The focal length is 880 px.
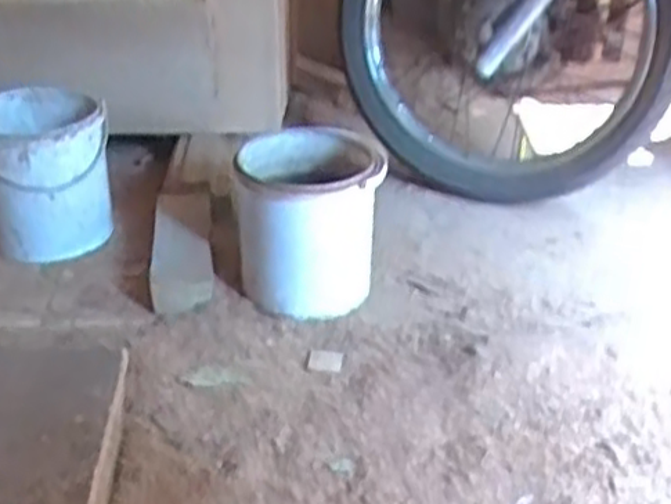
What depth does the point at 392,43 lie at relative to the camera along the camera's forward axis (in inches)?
67.39

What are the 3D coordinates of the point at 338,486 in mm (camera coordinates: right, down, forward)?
(3, 236, 890)

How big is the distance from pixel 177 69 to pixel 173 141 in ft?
0.426

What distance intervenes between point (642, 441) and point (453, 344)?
0.236m

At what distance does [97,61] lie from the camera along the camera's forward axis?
4.059ft

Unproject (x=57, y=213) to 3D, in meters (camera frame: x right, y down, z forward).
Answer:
(-0.352, -0.048, 1.111)

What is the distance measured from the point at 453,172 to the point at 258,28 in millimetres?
366

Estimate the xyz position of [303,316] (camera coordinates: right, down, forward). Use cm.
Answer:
(-4.0, 8.1, 111.5)

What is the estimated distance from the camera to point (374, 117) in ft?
4.710

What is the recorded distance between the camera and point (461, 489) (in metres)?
0.901

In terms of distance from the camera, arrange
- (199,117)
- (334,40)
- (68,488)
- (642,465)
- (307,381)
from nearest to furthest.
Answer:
(68,488) → (642,465) → (307,381) → (199,117) → (334,40)

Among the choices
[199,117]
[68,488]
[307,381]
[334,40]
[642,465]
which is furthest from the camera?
[334,40]

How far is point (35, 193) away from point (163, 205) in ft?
0.535

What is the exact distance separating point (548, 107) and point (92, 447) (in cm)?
93.4

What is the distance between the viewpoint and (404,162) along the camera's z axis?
54.29 inches

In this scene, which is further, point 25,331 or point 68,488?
point 25,331

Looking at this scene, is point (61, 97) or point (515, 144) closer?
point (61, 97)

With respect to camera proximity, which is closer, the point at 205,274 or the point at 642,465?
the point at 642,465

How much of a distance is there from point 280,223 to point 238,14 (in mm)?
415

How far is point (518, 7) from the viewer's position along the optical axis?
4.113ft

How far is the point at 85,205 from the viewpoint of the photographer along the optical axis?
45.11 inches

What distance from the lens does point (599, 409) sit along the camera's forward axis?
965 mm

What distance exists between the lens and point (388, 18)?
66.95 inches
